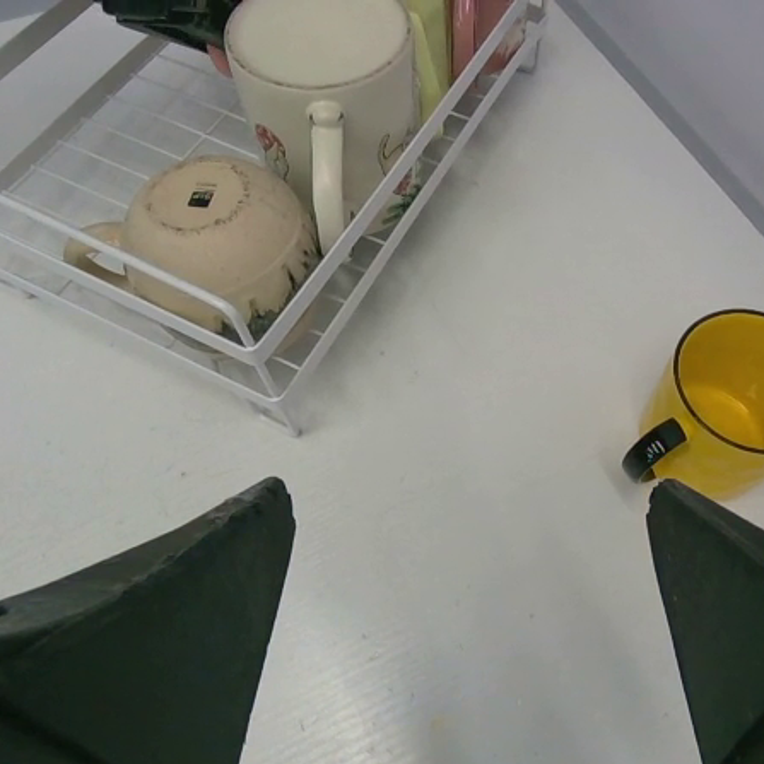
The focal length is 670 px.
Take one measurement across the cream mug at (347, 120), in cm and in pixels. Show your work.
True size ≈ 9.3 cm
Edge pixels: (256, 129), (419, 113)
Size in the image = √((419 − 256)² + (129 − 113)²) = 164 px
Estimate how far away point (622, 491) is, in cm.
41.3
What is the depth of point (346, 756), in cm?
34.0
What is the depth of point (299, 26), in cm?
35.8
